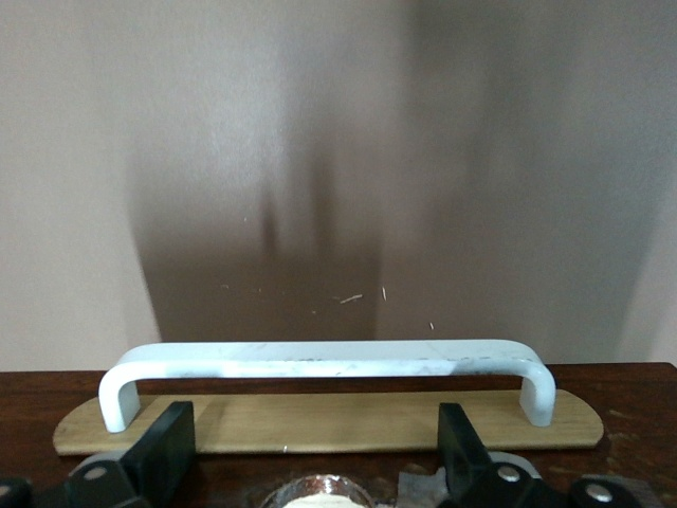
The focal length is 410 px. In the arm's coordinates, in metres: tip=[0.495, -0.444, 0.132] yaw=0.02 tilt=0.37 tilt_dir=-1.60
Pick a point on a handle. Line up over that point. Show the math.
Handle: pixel (329, 361)
Spot straight below the gripper: (316, 413)
Error right in the picture: about 0.007 m
Error up in the picture: about 0.028 m
Picture right, in the arm's axes = (cos(yaw), sin(yaw)) = (cos(0.02), sin(0.02)) = (1.000, 0.020)
Picture up, in the arm's axes = (-sin(yaw), cos(yaw)) = (-0.020, 1.000)
Move = error right * picture right + error up * picture up = 0.007 * (1.000, 0.020) + 0.028 * (-0.020, 1.000) = (0.006, 0.028) m
Target = tip + move = (0.495, -0.444) + (0.006, 0.028) = (0.501, -0.416) m
Distance to move = sqrt(0.006^2 + 0.028^2) = 0.029 m
Already lined up (within 0.02 m)? 0.029 >= 0.02, so no
